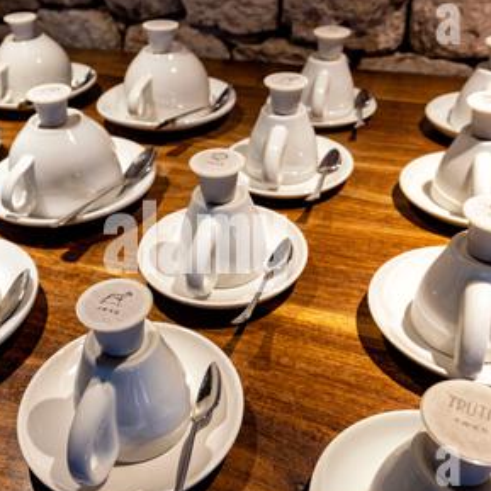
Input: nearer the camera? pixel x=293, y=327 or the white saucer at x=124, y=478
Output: The white saucer at x=124, y=478
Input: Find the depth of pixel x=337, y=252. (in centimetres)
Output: 65.5 cm
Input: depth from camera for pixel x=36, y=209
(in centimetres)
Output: 69.0 cm
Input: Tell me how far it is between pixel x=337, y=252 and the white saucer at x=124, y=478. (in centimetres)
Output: 27.0 cm
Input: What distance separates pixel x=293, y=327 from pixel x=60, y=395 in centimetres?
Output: 17.0 cm
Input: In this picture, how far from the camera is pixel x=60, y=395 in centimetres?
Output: 50.9 cm
